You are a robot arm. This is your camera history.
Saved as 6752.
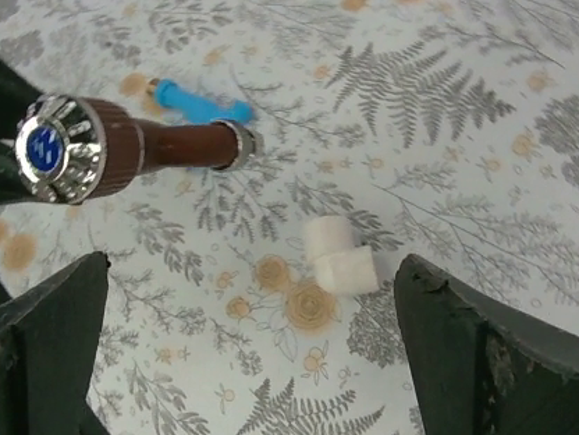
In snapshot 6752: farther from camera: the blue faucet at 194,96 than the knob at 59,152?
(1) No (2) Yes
(2) Yes
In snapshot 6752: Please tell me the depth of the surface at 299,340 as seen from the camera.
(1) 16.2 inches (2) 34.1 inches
(1) 16.2 inches
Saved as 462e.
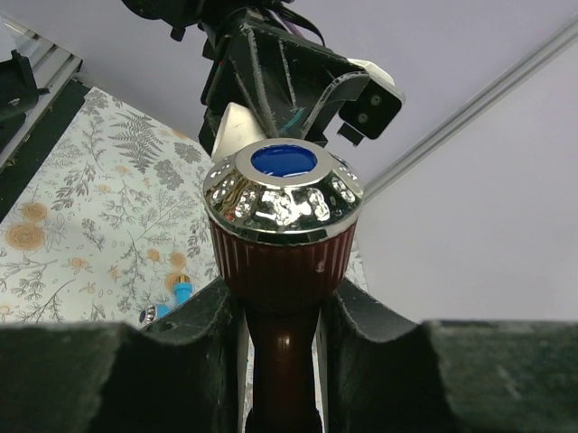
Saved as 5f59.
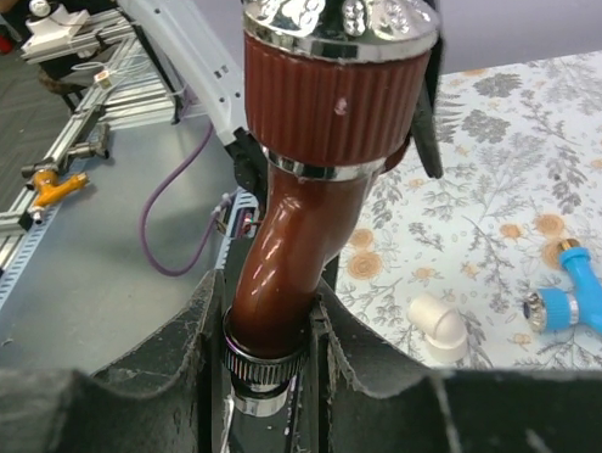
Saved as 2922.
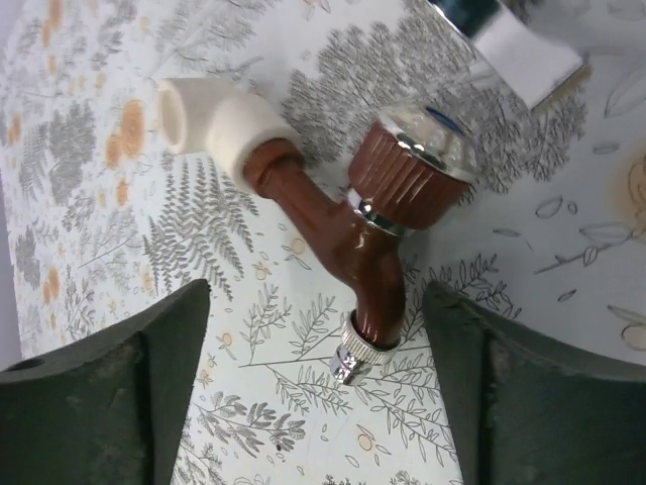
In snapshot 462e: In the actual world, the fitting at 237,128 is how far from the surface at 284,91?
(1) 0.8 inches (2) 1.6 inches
(2) 1.6 inches
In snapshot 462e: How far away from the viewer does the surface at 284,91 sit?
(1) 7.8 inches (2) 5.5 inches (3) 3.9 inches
(1) 7.8 inches
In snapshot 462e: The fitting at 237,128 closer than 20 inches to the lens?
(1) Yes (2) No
(1) Yes
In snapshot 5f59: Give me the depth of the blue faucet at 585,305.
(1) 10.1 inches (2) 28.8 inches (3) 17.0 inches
(3) 17.0 inches
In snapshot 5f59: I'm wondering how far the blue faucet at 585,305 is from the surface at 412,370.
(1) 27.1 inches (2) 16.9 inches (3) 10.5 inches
(2) 16.9 inches
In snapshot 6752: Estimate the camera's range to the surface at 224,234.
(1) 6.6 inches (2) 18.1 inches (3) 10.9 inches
(2) 18.1 inches
